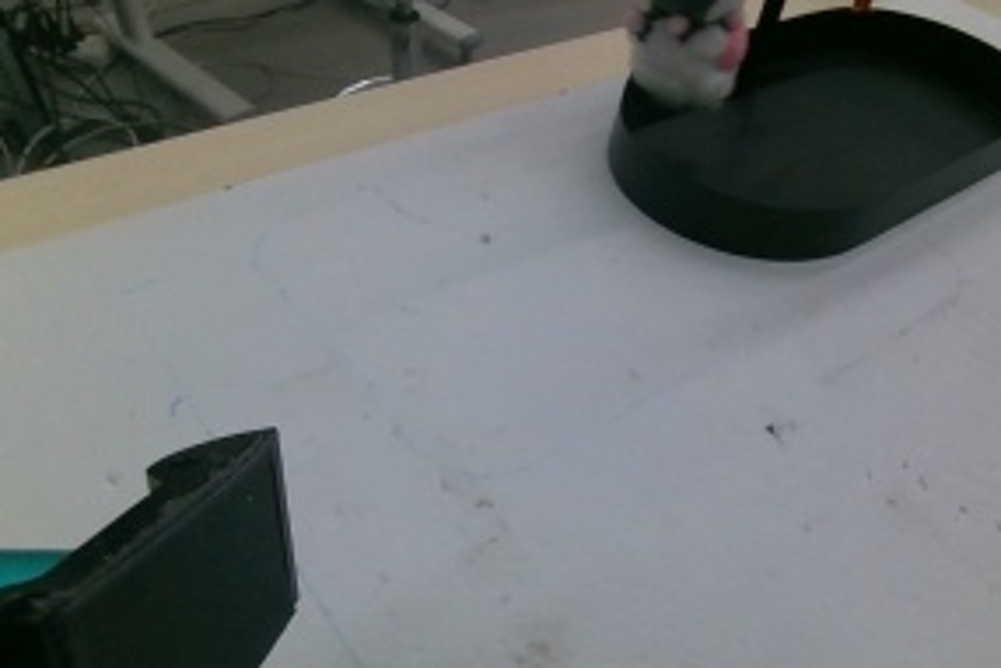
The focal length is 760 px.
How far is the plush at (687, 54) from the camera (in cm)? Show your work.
Actual size: about 5.8 cm
Edges: (631, 54), (743, 54)
Apparent size = 743 - 631 = 112 px
Distance = focal length * actual size / apparent size = 760 * 5.8 / 112 = 39.4 cm
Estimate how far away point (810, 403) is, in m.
0.31
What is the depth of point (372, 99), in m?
0.45
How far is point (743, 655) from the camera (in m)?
0.23
